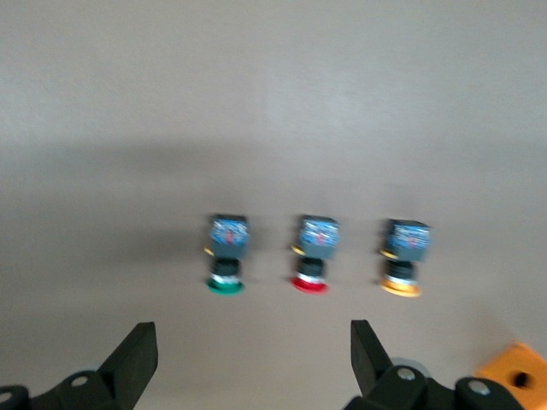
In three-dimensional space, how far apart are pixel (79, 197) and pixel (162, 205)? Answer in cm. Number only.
8.3
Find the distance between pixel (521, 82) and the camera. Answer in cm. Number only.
33.5
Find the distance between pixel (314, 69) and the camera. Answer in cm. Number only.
31.8
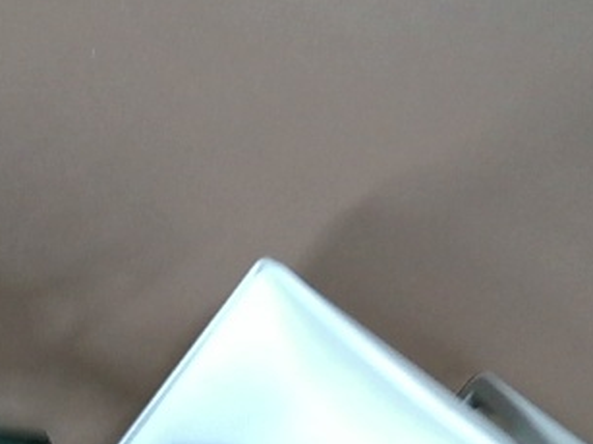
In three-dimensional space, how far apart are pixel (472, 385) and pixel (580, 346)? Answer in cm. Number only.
6.4
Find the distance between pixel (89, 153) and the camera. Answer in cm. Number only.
39.4
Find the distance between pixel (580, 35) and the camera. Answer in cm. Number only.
39.7
